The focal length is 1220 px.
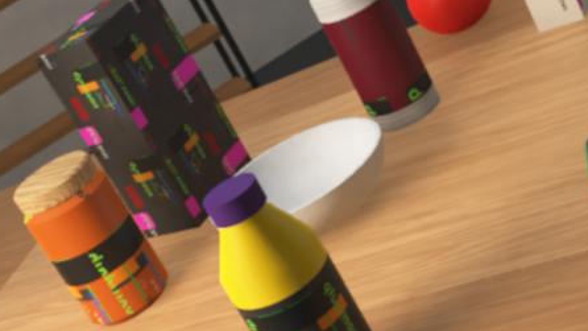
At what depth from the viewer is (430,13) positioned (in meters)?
1.044

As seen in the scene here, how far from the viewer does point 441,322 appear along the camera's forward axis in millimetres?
677

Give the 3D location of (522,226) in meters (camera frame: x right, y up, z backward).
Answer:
(0.135, -0.036, -0.725)

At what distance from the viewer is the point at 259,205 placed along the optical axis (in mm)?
608

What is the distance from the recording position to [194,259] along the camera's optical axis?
0.923m

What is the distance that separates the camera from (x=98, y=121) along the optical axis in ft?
3.134

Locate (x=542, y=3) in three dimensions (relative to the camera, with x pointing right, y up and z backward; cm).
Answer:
(19.3, 12.6, -96.4)

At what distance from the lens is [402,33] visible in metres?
0.931

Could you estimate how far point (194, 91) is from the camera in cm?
100.0

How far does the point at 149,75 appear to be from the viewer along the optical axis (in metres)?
0.961

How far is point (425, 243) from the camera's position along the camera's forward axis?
2.513 ft
